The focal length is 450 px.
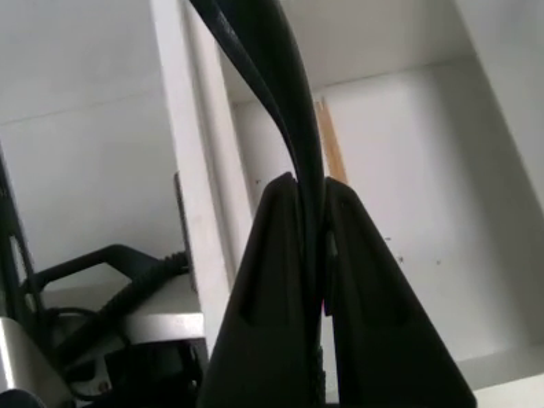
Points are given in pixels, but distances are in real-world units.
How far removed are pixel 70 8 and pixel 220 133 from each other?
0.926m

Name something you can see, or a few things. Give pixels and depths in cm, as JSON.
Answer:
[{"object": "drawer", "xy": [418, 204], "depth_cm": 41.5}]

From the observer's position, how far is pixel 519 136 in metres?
0.237

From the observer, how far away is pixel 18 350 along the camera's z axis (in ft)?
1.025

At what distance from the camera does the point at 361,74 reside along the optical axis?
1.474 ft

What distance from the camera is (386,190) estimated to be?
421 millimetres

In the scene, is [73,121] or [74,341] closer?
[74,341]

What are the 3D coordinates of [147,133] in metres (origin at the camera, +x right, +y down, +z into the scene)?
(-0.257, -0.143, 0.921)

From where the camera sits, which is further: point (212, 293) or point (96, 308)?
point (96, 308)

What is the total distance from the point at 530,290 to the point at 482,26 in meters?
0.243

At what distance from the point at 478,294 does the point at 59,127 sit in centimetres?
87.9

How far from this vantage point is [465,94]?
0.441m

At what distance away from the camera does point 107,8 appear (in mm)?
1017

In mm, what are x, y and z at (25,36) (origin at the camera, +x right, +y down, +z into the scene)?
(-566, -384, 1022)

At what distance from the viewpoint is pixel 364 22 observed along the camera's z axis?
377mm

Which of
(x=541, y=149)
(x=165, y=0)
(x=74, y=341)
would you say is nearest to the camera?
(x=541, y=149)

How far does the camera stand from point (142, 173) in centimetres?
89.9

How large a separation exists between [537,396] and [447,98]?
291 mm
